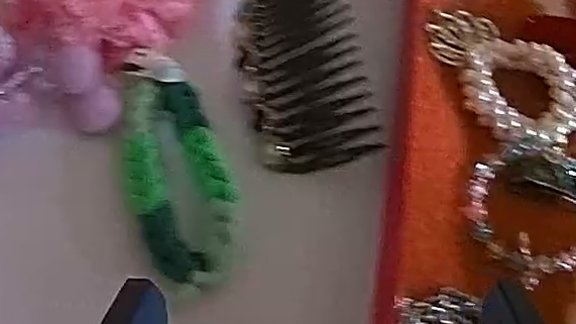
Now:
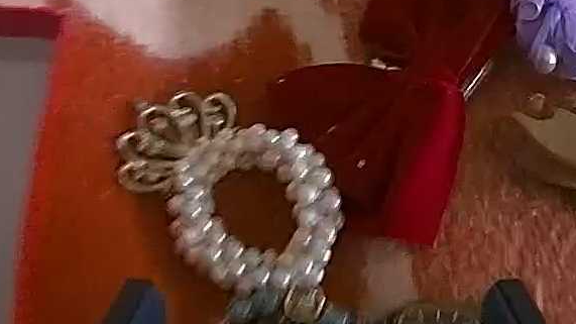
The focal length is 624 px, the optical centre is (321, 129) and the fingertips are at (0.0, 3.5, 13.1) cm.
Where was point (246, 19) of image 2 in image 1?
out of view
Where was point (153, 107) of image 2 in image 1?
[445, 14]
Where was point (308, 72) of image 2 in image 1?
[547, 18]
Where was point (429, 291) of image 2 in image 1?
out of view
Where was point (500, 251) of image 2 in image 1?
out of view
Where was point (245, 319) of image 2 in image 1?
[516, 156]
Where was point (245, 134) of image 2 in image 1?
[513, 44]
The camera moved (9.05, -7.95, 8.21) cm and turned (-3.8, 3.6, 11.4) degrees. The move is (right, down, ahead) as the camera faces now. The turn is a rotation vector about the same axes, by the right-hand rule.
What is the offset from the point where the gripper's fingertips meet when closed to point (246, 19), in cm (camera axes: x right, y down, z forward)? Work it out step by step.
Match in image 1: out of view, so can't triangulate
Estimated depth ≈ 25.4 cm
Right of the camera = (x − centre x) × depth / focal length = (246 − 321) × 25.4 / 624 = -3.1 cm
Down from the camera = (y − centre y) × depth / focal length = (19 − 129) × 25.4 / 624 = -4.5 cm
From the fingertips = (right, down, depth) − fingertips = (-3.1, -4.5, 25.4) − (0.0, 3.5, 13.1) = (-3.1, -8.0, 12.3) cm
Would the fingertips close on that exact spot? no
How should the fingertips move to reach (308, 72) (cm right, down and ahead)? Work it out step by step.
Match in image 1: (547, 18)
Lens distortion: too large to triangulate
Estimated depth ≈ 23.1 cm
Right of the camera = (x − centre x) × depth / focal length = (308 − 321) × 23.1 / 624 = -0.5 cm
Down from the camera = (y − centre y) × depth / focal length = (72 − 129) × 23.1 / 624 = -2.1 cm
From the fingertips = (right, down, depth) − fingertips = (-0.5, -2.1, 23.1) − (0.0, 3.5, 13.1) = (-0.5, -5.6, 10.0) cm
Would the fingertips close on that exact spot? no
